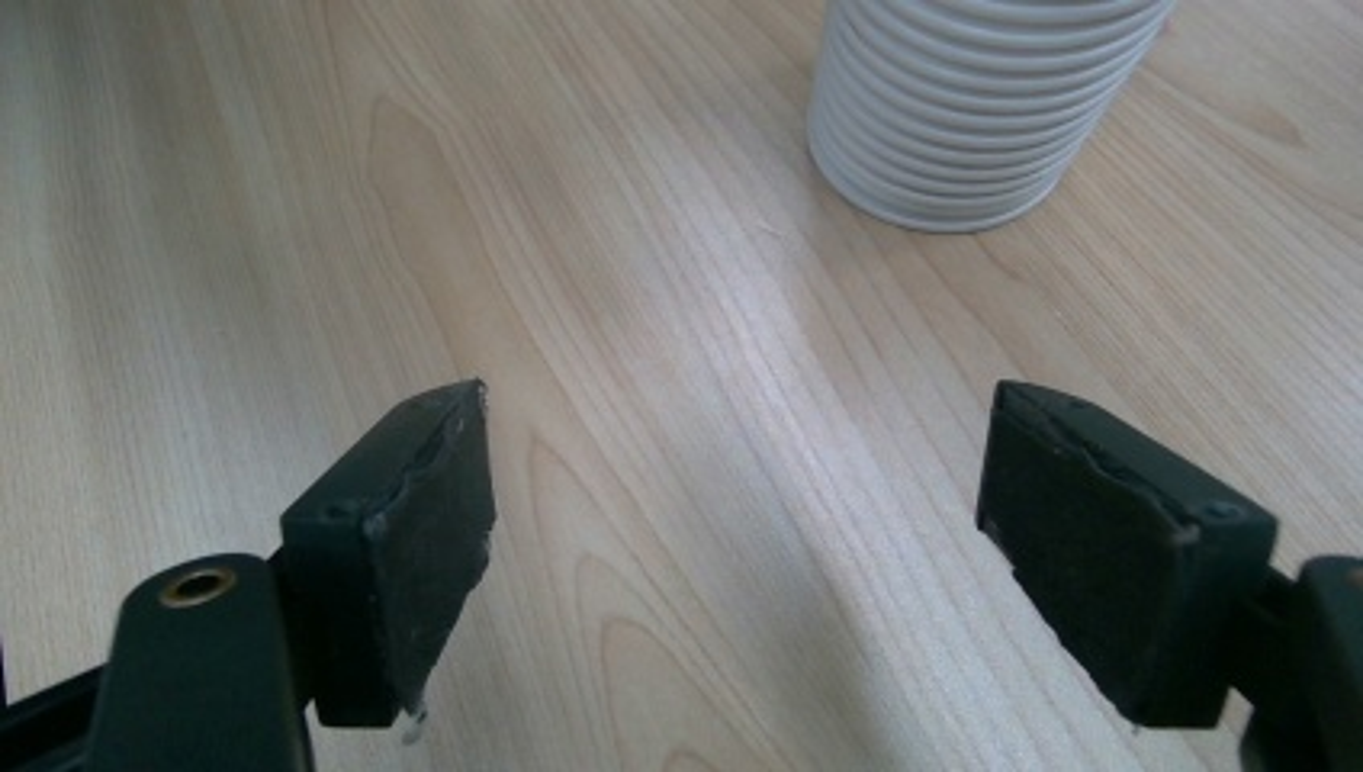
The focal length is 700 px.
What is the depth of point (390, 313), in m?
0.186
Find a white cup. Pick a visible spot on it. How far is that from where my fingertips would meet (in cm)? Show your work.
Where the fingertips would meet: pixel (735, 426), depth ≈ 11.2 cm
White cup: pixel (969, 88), depth ≈ 14.4 cm
Forward = object depth - fingertip depth = 14.4 - 11.2 = 3.2 cm
Right of the fingertips ≈ 5.1 cm
Down from the fingertips ≈ -6.8 cm
Distance = sqrt(forward^2 + right^2 + down^2) = sqrt(3.2^2 + 5.1^2 + (-6.8)^2) = 9.1 cm
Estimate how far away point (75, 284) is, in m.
0.196
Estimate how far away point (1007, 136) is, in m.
0.155
